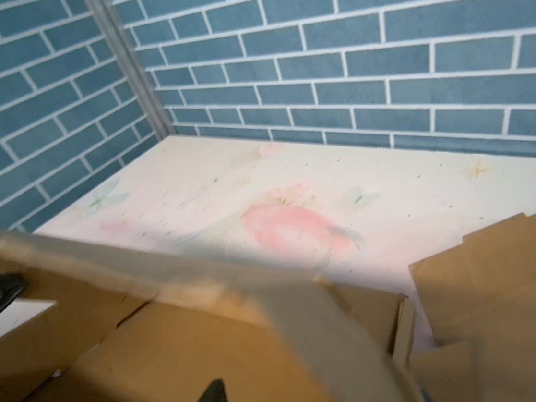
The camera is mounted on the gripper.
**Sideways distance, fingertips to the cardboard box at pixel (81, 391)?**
left 18.1 centimetres

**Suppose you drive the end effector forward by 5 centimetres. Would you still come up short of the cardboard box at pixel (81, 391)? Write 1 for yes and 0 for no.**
1

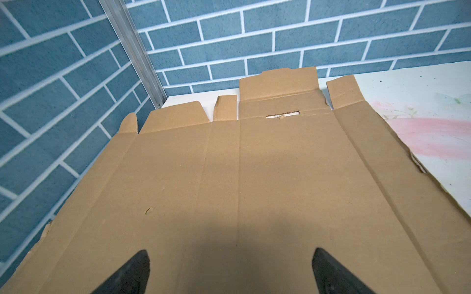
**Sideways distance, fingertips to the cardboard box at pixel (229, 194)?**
right 0.3 centimetres

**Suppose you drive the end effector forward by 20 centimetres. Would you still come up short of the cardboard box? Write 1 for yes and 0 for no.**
0

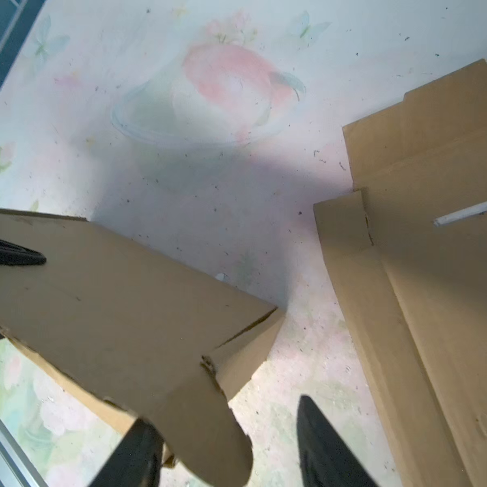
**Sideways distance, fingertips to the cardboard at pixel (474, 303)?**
right 20.3 centimetres

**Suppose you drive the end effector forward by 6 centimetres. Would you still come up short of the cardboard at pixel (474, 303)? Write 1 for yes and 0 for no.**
1

